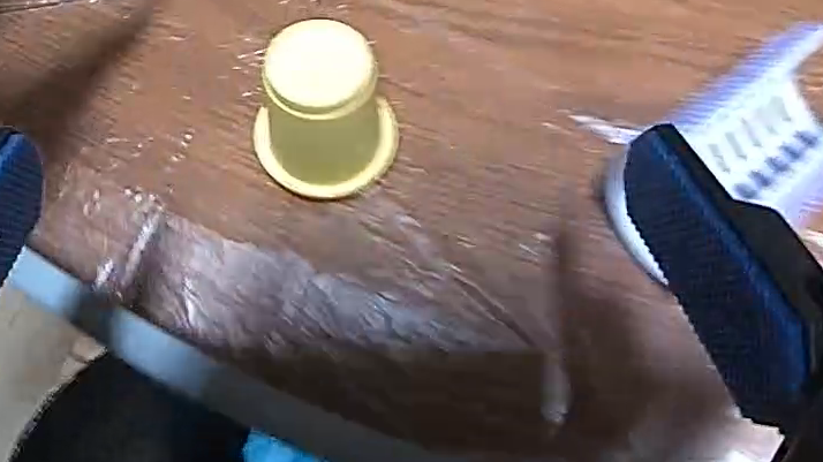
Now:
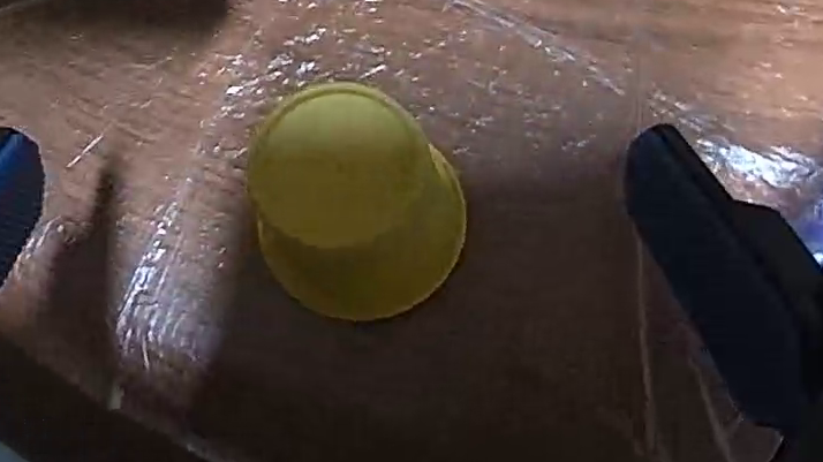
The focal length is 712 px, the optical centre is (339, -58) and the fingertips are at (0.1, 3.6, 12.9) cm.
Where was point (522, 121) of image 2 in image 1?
[438, 87]
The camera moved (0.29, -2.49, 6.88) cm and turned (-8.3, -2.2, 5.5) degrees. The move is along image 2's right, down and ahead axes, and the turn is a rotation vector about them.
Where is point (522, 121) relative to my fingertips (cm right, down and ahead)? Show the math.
In image 1: (438, 87)
Lens distortion: small
With the camera's turn undone = (438, 87) rotated by (8.3, 2.2, -5.5) degrees = (472, -29)
Parallax in y = -29 − 121 = -150 px
Pixels from centre = -29 − (-58) = 29 px
Depth = (focal length × move down − pixels from centre × move ahead) / parallax = (712 × (-2.49) − 29 × 6.88) / (-150) = (-1772.88 − 199.52) / (-150) = -1972.4 / (-150) = 13.1 cm
Right of the camera ≈ 3.5 cm
Down from the camera ≈ 3.5 cm
From the fingertips = (right, down, depth) − fingertips = (3.5, 3.5, 13.1) − (0.1, 3.6, 12.9) = (3.4, -0.1, 0.2) cm
Between the fingers? maybe
